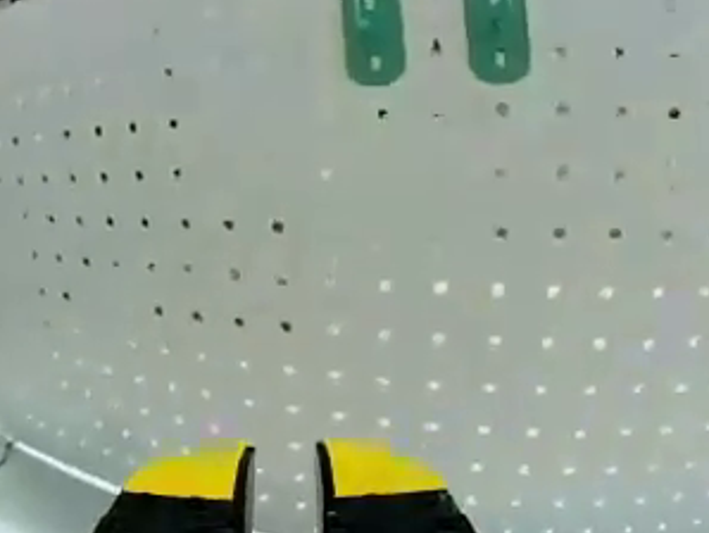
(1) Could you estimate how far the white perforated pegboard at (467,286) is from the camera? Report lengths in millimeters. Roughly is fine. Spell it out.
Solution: Two hundred nineteen millimetres
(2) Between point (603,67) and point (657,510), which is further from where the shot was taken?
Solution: Point (657,510)
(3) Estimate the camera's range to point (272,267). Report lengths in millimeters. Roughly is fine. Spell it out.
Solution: Two hundred thirty-nine millimetres
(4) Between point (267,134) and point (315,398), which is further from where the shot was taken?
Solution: Point (315,398)
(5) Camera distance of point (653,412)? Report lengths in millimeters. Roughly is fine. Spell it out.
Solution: Two hundred sixteen millimetres
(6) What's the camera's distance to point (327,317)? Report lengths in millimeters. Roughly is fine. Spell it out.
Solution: Two hundred forty-one millimetres
